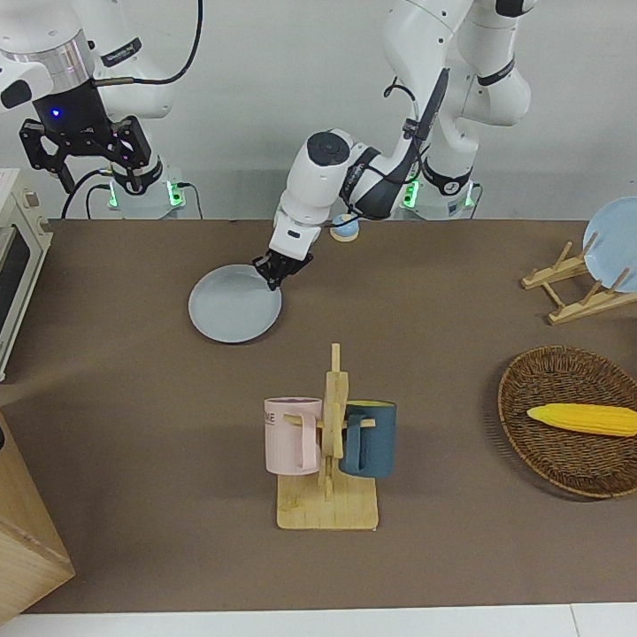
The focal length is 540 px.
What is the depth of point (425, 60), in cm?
83.7
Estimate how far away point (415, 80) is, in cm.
85.1
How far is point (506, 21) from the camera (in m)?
0.990
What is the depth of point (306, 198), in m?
0.871
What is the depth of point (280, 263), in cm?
102.6
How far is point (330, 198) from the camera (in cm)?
88.0
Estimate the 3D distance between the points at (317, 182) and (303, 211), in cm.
6.6
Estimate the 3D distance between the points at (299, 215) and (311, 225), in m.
0.029
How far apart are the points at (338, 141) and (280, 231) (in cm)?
17.4
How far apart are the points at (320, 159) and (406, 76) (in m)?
0.197
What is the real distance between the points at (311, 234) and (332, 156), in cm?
14.4
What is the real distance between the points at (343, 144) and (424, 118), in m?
0.140
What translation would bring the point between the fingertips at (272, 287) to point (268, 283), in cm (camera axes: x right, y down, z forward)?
-0.6, -0.6, -2.3
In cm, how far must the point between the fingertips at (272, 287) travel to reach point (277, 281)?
2.7
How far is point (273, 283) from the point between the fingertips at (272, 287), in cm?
2.8
